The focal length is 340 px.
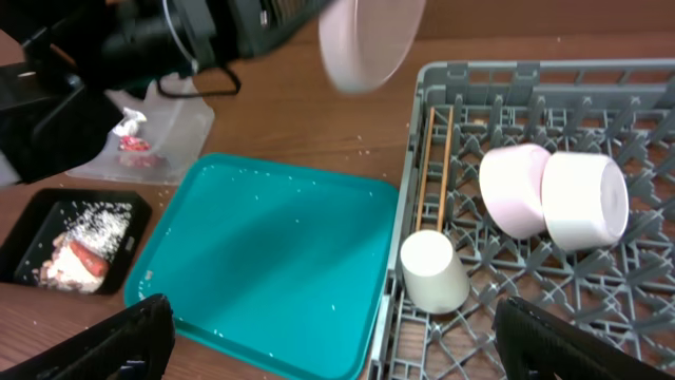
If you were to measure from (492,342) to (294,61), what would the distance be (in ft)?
2.116

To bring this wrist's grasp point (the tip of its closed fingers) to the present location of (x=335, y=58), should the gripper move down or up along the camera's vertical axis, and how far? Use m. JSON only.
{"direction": "up", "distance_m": 0.126}

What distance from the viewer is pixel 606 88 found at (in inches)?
18.63

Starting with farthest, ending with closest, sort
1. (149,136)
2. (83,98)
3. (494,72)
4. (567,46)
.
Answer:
(149,136) → (567,46) → (494,72) → (83,98)

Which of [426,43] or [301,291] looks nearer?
[301,291]

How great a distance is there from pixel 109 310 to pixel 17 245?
0.268 m

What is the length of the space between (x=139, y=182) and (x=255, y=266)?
33.1 centimetres

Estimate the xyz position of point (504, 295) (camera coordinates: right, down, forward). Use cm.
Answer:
(21.6, 13.5, 43.1)

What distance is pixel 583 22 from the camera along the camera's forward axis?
23.37 inches

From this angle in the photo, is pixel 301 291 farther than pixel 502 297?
Yes

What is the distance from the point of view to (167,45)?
232mm

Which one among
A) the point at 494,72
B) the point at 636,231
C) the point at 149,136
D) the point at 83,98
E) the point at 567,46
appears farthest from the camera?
the point at 149,136

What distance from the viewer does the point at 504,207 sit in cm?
39.1

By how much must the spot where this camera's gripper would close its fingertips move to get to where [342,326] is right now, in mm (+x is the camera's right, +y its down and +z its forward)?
(11, 153, 369)

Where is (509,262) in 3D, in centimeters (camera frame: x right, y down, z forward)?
(23.1, 9.8, 44.8)

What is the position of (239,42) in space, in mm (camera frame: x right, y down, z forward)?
(-63, -97, 228)

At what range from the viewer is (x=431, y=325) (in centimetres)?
43.2

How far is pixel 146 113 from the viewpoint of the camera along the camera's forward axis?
77.5 cm

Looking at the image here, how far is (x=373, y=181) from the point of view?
21.40 inches

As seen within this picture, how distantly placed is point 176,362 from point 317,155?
391 mm

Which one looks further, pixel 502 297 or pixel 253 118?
pixel 253 118

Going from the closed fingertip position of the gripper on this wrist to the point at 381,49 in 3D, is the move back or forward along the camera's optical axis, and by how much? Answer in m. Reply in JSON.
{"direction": "forward", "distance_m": 0.169}

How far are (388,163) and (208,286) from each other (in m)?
0.352

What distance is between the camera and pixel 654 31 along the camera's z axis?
0.578 metres

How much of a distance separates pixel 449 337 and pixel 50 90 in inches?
18.34

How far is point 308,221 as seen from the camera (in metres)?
0.553

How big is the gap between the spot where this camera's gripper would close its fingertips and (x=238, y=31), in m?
0.200
